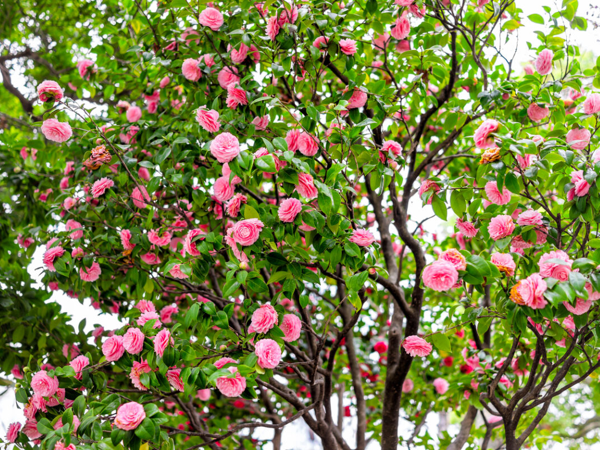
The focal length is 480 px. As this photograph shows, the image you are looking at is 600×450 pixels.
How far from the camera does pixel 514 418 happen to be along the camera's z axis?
6.62ft

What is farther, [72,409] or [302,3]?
[302,3]

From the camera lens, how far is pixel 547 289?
1334mm

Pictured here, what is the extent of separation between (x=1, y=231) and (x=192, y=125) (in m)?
1.45

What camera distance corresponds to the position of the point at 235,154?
151cm

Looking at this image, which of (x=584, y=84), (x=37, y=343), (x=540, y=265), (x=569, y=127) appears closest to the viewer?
(x=540, y=265)

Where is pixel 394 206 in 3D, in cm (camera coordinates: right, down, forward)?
(48, -10, 244)

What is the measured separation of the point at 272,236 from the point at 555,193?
5.95 feet

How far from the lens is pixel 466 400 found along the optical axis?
7.77 feet

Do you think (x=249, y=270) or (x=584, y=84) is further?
(x=584, y=84)

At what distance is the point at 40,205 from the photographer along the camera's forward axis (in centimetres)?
285

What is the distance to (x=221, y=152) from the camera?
1493mm

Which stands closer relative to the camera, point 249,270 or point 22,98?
point 249,270

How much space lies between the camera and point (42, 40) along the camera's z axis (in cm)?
375

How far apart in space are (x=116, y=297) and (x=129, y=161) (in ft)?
3.04

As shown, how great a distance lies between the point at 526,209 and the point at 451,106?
2.13 feet

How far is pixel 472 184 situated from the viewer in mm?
1747

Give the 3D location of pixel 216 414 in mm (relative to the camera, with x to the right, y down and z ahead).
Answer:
(-607, 1373, 3472)

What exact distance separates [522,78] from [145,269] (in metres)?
2.06

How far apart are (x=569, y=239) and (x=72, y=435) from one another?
6.68 ft

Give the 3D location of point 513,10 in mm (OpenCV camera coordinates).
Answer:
(1049, -1054, 2385)

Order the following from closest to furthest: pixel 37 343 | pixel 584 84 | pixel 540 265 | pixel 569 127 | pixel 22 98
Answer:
1. pixel 540 265
2. pixel 569 127
3. pixel 37 343
4. pixel 584 84
5. pixel 22 98

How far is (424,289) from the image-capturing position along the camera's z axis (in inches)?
84.8
